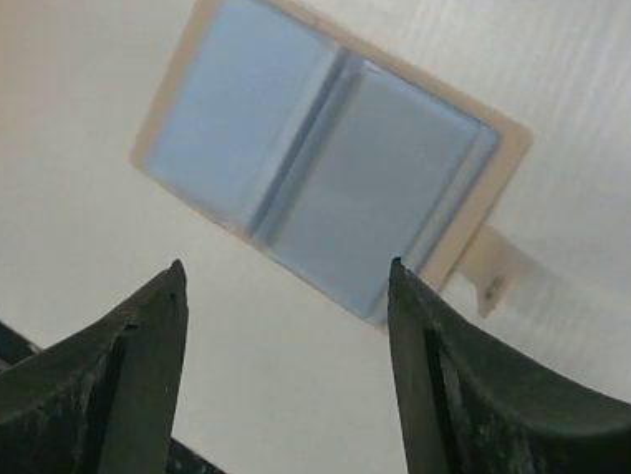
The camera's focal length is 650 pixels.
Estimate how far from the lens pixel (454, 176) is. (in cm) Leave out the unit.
26.6

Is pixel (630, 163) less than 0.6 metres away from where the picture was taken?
yes

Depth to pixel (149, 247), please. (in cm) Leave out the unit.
32.4

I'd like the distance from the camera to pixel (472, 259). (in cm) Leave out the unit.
26.9

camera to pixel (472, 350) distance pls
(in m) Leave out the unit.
0.098

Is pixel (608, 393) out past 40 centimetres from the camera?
no

